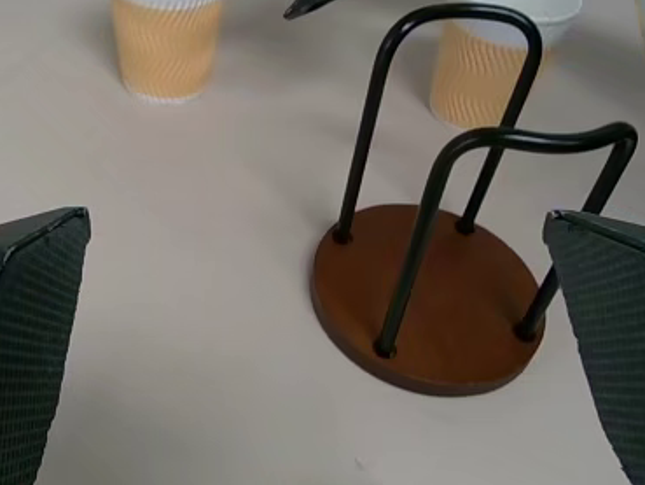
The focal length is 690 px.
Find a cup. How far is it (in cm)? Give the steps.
Position in the image: (170, 23)
Endpoints: (112, 14), (221, 14)
Apparent span = 221 - 112 = 109 px
Real span ≈ 5.9 cm
Distance = focal length × real span / apparent span = 690 × 5.9 / 109 = 37.3 cm
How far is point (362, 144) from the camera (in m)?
0.276
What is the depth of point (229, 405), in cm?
26.2
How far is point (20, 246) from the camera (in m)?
0.079
